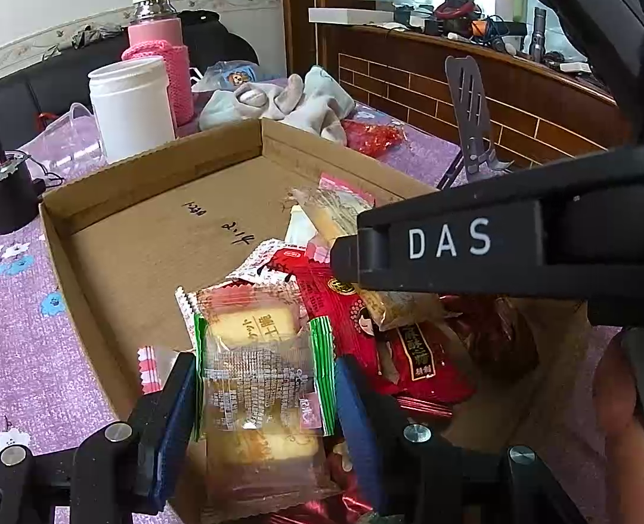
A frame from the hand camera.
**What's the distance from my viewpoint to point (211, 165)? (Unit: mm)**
297 millimetres.

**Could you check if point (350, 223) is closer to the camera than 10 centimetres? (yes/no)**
No.

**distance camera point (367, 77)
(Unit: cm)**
109.2 centimetres.

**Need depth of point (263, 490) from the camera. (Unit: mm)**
97 millimetres.

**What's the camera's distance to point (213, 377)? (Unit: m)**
0.103 metres.

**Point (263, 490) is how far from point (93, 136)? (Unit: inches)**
15.6 inches.

